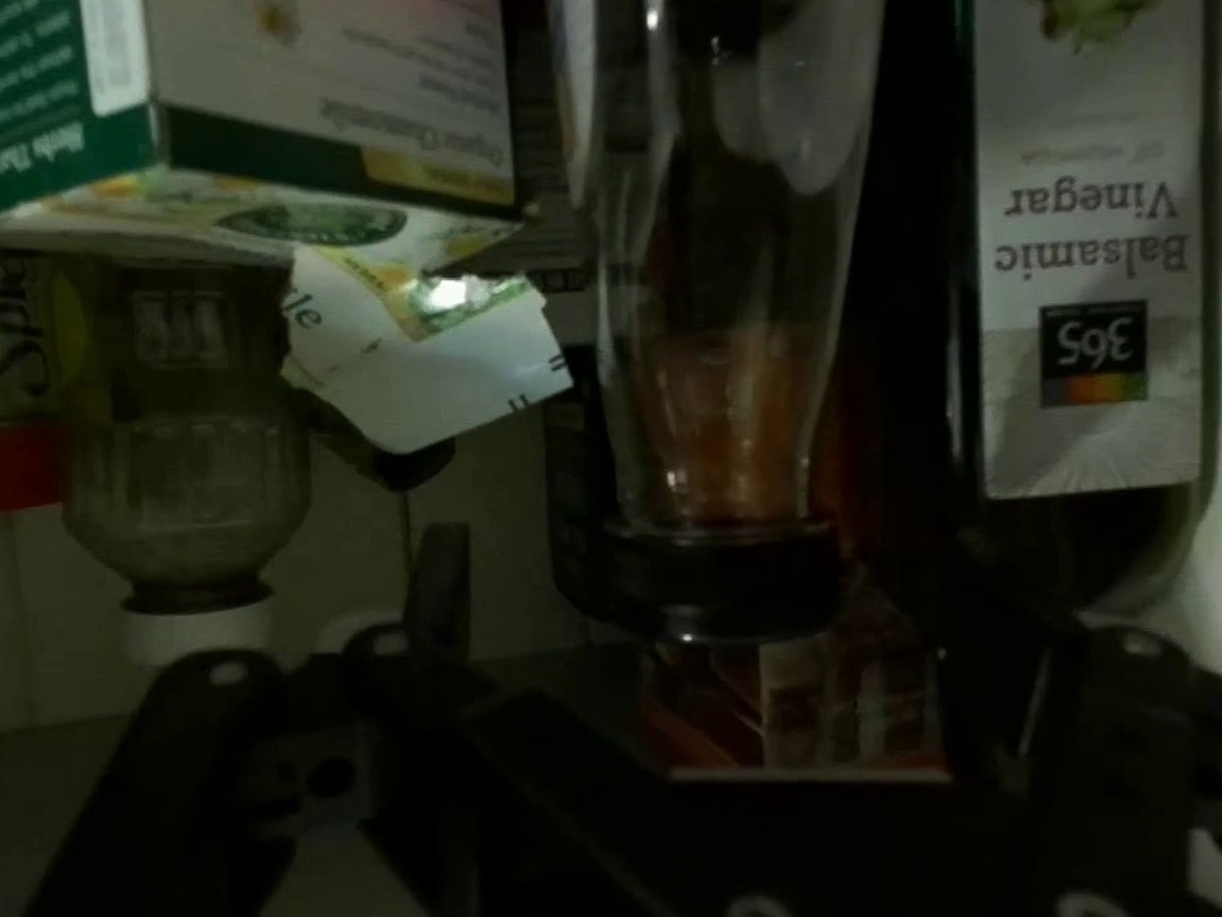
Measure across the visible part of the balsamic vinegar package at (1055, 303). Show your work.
Physical size ≈ 4.5 cm
Opposite edges: (975, 303), (1203, 305)
Size in the image = √((1203 - 975)² + (305 - 303)²) = 228 px
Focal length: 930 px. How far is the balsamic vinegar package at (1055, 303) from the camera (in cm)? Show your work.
Depth = focal length × physical size / size in the image = 930 × 4.5 / 228 = 18.4 cm
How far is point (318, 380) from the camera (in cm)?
20.7
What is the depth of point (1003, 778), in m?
0.21
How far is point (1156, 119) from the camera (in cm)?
17.3
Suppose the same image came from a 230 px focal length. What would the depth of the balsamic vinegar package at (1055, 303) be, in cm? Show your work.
Depth = focal length × physical size / size in the image = 230 × 4.5 / 228 = 4.5 cm
